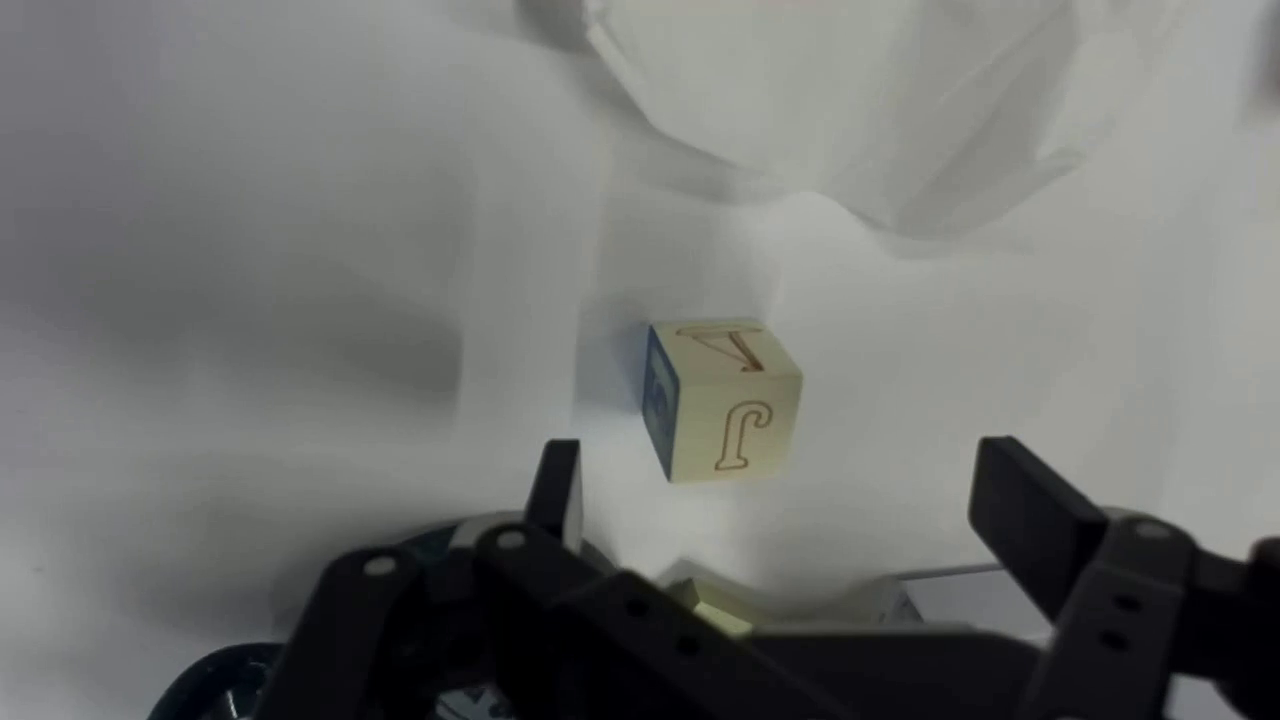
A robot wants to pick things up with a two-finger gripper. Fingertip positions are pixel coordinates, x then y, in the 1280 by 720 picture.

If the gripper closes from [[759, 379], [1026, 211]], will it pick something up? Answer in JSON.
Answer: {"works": false, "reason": "finger_hits_object"}

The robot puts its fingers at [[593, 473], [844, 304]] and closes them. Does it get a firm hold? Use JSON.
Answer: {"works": true}

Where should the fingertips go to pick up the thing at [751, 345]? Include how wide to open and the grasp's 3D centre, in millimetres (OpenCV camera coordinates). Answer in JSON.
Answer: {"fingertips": [[588, 367], [807, 384]], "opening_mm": 62, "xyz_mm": [15, 3, 192]}

